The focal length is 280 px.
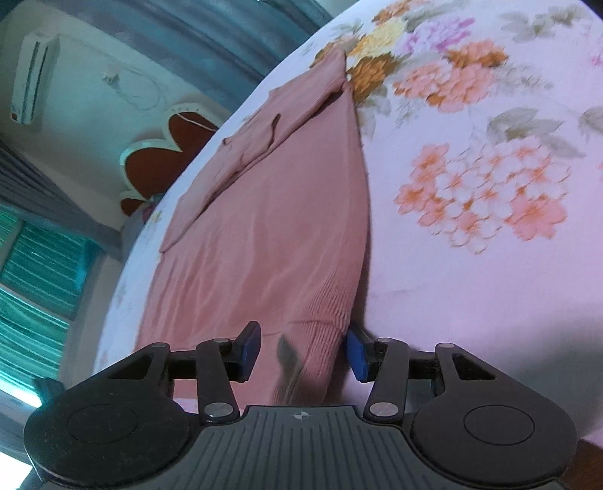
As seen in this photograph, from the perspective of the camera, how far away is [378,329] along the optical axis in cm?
15.3

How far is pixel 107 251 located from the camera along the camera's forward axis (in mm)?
2157

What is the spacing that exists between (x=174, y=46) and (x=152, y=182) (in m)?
1.196

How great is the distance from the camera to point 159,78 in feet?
4.481

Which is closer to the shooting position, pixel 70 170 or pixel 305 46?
pixel 305 46

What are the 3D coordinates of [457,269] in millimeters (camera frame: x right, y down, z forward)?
(82, 4, 132)

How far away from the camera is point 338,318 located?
13.9 cm

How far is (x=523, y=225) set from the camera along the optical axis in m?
0.109

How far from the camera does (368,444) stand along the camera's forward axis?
47 mm

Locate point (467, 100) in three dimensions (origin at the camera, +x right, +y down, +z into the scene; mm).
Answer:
(133, -128, 169)

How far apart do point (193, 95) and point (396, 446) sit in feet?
6.439

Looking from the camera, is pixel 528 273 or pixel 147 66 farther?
pixel 147 66

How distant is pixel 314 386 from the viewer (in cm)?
12.9

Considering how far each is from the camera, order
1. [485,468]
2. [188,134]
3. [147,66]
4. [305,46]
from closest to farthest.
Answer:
[485,468]
[305,46]
[147,66]
[188,134]

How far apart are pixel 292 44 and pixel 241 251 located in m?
1.473

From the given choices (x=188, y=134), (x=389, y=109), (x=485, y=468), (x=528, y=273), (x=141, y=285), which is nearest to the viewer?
(x=485, y=468)

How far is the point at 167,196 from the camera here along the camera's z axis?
1016 mm

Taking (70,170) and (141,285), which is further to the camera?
(70,170)

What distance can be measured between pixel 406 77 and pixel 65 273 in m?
3.523

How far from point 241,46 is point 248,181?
4.488 feet

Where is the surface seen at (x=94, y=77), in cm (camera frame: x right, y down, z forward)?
(-143.6, -127.7, 123.7)

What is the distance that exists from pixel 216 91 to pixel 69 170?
1.767m

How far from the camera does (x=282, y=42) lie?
3.872 feet
